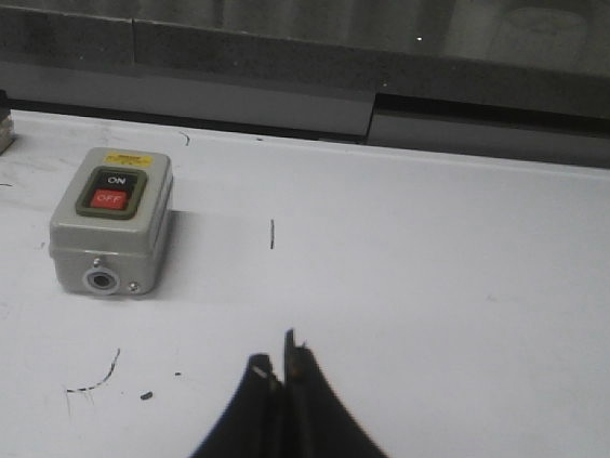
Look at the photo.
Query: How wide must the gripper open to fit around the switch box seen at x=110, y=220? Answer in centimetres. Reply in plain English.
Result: The width across the switch box seen at x=110, y=220 works out to 6.8 cm.
